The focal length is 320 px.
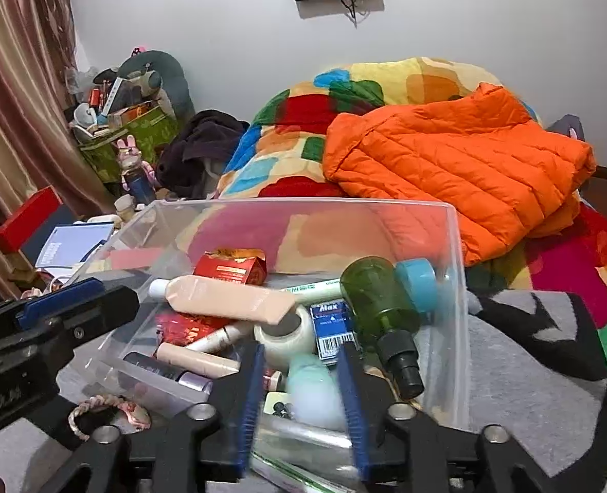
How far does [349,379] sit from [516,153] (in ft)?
1.489

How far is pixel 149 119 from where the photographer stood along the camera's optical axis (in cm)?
150.6

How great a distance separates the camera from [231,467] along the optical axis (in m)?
0.059

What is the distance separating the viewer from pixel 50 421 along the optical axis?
165 millimetres

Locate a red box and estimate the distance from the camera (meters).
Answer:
[234, 267], 0.248 meters

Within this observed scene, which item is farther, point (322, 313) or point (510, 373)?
point (322, 313)

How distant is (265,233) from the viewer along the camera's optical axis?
0.252 metres

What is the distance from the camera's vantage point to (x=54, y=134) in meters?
1.332

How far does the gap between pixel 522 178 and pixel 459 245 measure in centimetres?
29.7

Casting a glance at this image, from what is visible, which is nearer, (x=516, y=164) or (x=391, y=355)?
(x=391, y=355)

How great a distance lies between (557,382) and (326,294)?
17.4cm

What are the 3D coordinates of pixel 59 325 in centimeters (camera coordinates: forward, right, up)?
(9.4, -9.5, -2.8)

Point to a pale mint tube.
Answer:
(313, 385)

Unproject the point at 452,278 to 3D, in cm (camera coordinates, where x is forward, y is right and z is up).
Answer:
(14.3, 7.3, -1.5)

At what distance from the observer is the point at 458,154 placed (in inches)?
16.43

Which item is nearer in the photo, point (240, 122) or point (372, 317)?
point (372, 317)

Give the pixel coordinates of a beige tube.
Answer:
[227,300]

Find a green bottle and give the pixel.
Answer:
[377, 300]

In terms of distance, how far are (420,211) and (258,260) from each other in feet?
0.428

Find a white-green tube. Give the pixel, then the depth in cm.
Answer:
[313, 488], 11.7 cm

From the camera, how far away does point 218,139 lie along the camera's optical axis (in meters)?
0.936

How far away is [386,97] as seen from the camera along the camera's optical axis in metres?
0.729

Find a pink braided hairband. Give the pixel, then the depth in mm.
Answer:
(102, 408), 180 mm
